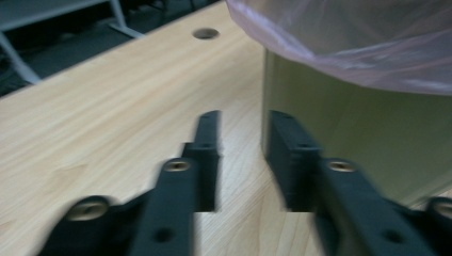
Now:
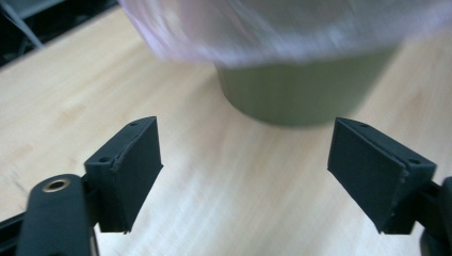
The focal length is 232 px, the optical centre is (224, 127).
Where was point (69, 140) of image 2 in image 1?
hidden
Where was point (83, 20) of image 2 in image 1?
[70, 39]
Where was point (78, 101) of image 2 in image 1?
[77, 157]
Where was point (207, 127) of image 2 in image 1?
[239, 206]
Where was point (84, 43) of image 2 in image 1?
[86, 81]
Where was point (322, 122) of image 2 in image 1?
hidden
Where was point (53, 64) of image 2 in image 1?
[47, 104]
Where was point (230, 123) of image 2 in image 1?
[266, 202]
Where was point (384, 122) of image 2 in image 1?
hidden
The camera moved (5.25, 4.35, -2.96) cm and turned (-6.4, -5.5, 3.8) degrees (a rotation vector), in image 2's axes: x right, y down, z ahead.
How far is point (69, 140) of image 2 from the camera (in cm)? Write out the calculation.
Same point in image 1: hidden, so can't triangulate
Depth by eye ≈ 23.9 cm
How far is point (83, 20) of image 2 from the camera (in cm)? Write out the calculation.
Same point in image 1: (70, 39)
Lens distortion: small
Without the rotation = (70, 39) rotated by (6.4, 5.5, -3.8) degrees = (88, 24)
Disparity in x = 88 − 83 = 5 px, too small to triangulate
Depth by eye ≈ 181.1 cm
